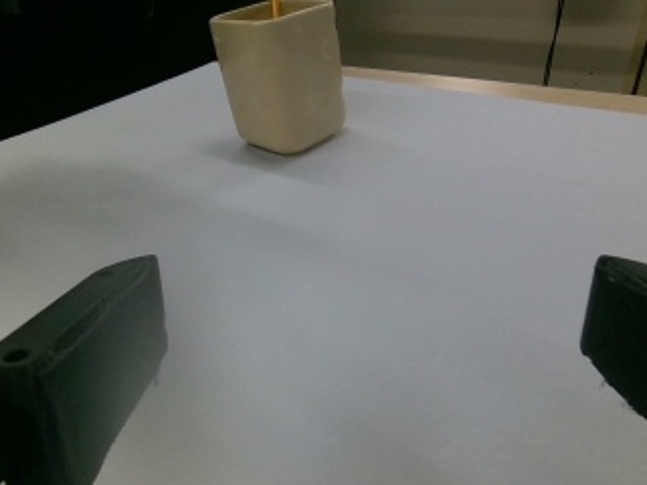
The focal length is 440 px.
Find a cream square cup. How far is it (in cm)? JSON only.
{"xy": [278, 53], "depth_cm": 32.8}
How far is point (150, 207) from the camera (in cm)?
34.4
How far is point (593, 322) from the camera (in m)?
0.086
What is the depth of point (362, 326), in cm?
21.9
